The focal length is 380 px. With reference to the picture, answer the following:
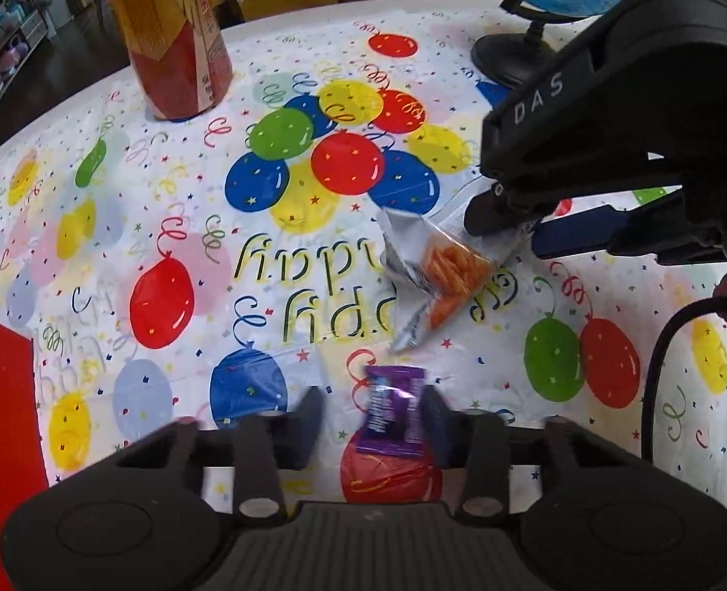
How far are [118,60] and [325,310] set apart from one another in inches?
100.44

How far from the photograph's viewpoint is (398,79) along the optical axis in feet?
0.846

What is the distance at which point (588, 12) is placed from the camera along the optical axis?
17.5 cm

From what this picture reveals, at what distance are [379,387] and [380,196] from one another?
10.7 centimetres

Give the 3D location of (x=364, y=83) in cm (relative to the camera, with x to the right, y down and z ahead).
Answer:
(0.0, -16.0, 25.6)

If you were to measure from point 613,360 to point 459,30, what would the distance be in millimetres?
321

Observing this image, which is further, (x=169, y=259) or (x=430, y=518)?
(x=169, y=259)

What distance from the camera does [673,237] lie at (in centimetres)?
10.2

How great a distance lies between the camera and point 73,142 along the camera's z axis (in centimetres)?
25.2

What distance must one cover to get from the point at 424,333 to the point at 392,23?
30.8 cm

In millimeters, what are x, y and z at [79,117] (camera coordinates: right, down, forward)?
(-281, -177, 268)

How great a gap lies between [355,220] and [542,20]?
0.227 metres

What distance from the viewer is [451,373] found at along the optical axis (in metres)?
0.170

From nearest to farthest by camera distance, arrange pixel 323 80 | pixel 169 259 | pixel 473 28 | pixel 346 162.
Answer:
pixel 169 259 < pixel 346 162 < pixel 323 80 < pixel 473 28

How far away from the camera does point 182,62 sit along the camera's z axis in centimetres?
20.4

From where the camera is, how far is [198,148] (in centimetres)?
23.3

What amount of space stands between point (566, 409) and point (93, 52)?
3165 mm

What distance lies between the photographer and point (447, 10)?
316mm

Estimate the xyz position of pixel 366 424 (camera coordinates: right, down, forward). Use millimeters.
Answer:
(1, 57, 162)

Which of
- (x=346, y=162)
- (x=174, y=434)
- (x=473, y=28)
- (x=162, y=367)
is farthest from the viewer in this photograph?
(x=473, y=28)

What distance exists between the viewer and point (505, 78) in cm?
25.4

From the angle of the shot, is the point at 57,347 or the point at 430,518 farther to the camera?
the point at 57,347

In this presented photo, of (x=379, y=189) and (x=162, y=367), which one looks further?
(x=379, y=189)
